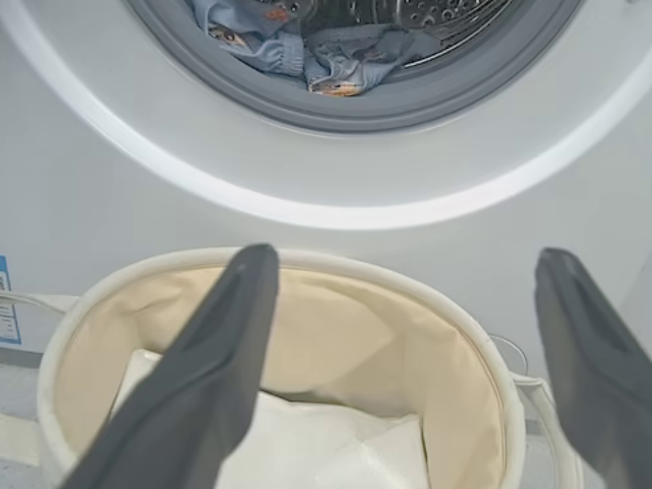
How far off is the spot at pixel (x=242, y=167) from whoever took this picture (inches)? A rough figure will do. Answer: The range from the camera to the spot at pixel (x=242, y=167) is 20 inches.
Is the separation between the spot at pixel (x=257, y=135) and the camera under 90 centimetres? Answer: Yes.
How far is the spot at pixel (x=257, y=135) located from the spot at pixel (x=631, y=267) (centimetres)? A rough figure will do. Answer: As the crow flies, the spot at pixel (x=257, y=135) to the spot at pixel (x=631, y=267) is 33 centimetres.
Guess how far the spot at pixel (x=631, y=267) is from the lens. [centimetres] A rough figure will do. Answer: The z-distance from the camera to the spot at pixel (x=631, y=267) is 52 centimetres.
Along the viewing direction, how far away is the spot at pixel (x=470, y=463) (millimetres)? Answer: The camera is separated from the spot at pixel (x=470, y=463) by 444 millimetres.
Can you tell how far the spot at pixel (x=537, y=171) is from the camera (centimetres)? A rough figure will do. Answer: In this image, the depth of the spot at pixel (x=537, y=171) is roughly 48 centimetres.
